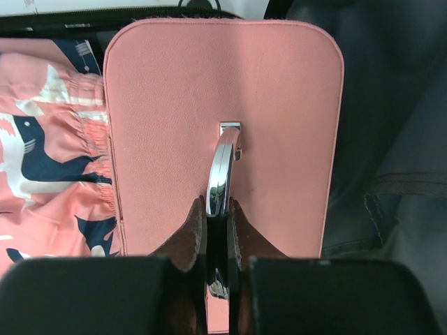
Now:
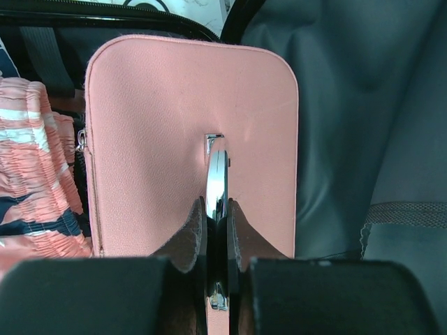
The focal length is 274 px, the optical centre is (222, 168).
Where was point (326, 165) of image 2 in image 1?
[380, 99]
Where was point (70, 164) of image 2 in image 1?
hidden
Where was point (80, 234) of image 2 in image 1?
hidden
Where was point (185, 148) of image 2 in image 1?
moved
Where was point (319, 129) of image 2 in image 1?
[376, 61]
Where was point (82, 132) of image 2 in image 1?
hidden
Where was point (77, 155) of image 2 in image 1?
hidden
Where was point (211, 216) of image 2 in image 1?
moved
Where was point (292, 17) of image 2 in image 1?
out of view
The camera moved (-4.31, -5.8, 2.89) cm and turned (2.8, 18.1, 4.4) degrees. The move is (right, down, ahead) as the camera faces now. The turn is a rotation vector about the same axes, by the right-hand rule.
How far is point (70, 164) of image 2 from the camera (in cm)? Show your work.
Same point in image 1: hidden, so can't triangulate
Estimated depth ≈ 20.6 cm
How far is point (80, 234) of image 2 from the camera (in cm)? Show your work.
Same point in image 1: hidden, so can't triangulate
Estimated depth ≈ 20.5 cm
